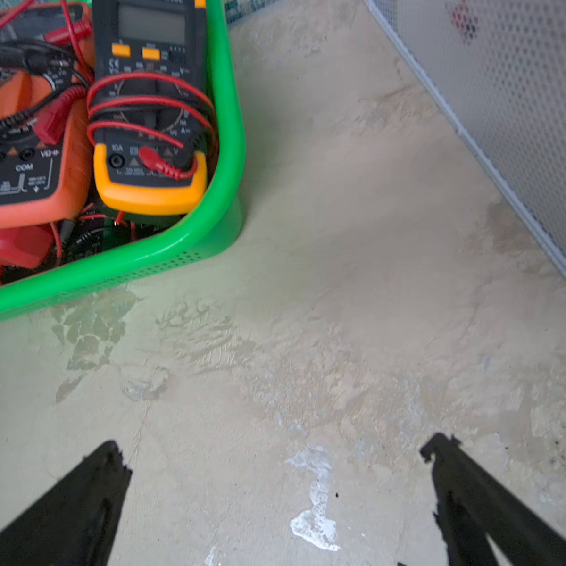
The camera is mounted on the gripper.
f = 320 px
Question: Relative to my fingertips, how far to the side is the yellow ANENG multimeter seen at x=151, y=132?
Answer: 0.08 metres to the left

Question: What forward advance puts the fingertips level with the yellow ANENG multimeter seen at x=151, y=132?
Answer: 0.14 metres

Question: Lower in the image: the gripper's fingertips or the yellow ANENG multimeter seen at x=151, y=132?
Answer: the gripper's fingertips

